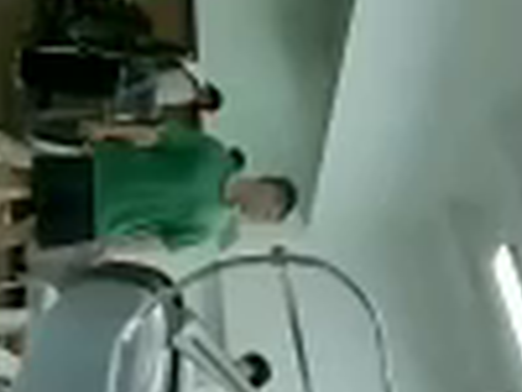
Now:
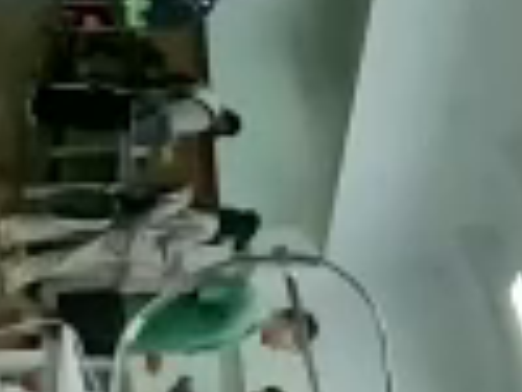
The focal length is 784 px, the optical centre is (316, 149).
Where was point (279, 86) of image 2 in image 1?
[266, 55]
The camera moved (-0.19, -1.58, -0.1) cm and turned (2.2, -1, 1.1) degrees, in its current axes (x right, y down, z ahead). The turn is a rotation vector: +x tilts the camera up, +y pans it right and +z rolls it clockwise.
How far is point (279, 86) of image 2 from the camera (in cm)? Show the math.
Same point in image 1: (266, 55)
Lens distortion: small
Without the rotation = (266, 55) rotated by (-2.2, 1, -1.1) degrees = (278, 86)
Parallax in x = 278 - 279 = -1 px, too small to triangulate
Depth: about 560.9 cm
